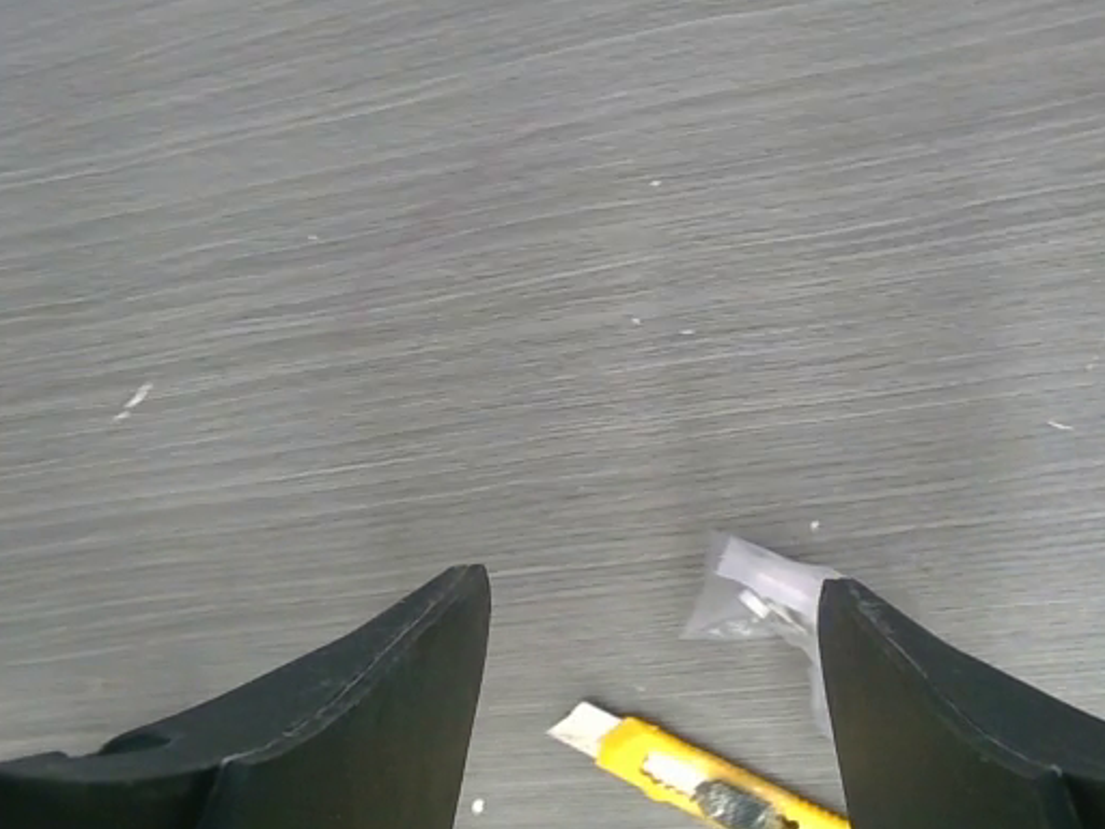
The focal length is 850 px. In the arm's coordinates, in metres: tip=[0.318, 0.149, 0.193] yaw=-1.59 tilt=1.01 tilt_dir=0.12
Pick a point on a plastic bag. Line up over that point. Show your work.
Plastic bag: pixel (759, 591)
Spot straight below the gripper: (757, 594)
Error right in the picture ≈ 0.000 m
Error up in the picture ≈ 0.001 m
Picture right, in the arm's axes = (cos(yaw), sin(yaw)) = (cos(-1.59), sin(-1.59)) = (-0.019, -1.000)
Picture up, in the arm's axes = (-sin(yaw), cos(yaw)) = (1.000, -0.019)
Move = error right × picture right + error up × picture up = 0.000 × (-0.019, -1.000) + 0.001 × (1.000, -0.019) = (0.001, 0.000) m
Target = tip + move = (0.318, 0.149) + (0.001, 0.000) = (0.319, 0.149) m
Length of the move = √(0.001² + 0.000²) = 0.001 m
Lined up before the move (within 0.02 m)? 0.001 < 0.02, so yes
